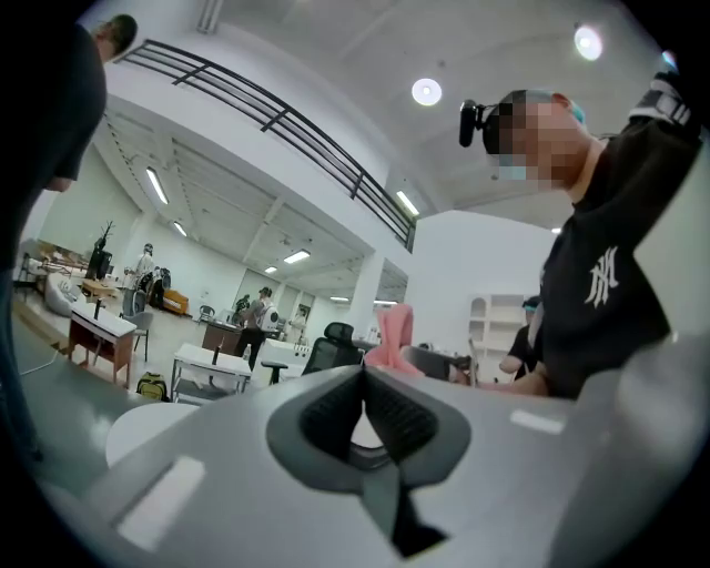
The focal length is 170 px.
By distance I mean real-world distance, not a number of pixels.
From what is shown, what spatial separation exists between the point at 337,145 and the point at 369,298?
2505mm

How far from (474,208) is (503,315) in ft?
15.675

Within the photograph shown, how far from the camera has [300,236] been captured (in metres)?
3.296

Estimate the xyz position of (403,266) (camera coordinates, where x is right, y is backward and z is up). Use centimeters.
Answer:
(82.8, -306.8, 29.4)

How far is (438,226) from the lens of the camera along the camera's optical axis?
9.967 feet

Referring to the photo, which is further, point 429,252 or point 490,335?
point 429,252

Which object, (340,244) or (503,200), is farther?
(503,200)

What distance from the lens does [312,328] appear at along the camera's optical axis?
5.663 meters

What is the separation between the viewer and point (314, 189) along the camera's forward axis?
6.111ft

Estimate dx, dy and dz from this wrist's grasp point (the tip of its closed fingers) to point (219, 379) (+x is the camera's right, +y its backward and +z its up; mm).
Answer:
(-1570, -1274, -1038)

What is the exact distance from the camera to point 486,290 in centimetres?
200.3

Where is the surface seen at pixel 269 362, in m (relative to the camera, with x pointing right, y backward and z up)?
(-0.750, -1.219, -0.667)

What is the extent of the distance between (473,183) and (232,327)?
287.35 inches

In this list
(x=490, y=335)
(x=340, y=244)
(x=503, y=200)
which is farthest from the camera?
(x=503, y=200)

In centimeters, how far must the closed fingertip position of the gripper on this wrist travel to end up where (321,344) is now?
162.3

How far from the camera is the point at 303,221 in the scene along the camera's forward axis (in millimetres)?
2731

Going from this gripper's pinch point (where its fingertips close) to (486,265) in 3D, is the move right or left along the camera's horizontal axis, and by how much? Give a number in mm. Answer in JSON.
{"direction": "right", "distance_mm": 1878}

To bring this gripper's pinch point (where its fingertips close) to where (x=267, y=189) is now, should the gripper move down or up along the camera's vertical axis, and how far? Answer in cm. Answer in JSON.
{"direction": "up", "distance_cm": 132.7}

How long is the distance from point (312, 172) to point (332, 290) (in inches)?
184.75

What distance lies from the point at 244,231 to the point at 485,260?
484.6cm

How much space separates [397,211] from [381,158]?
1.337 meters

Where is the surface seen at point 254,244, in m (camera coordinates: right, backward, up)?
(-2.588, -3.704, 0.940)

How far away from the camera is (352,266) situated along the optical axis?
380.6cm

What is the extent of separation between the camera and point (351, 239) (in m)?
2.434

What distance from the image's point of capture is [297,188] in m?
1.720

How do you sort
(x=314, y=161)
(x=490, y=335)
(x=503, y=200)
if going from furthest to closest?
(x=503, y=200)
(x=314, y=161)
(x=490, y=335)
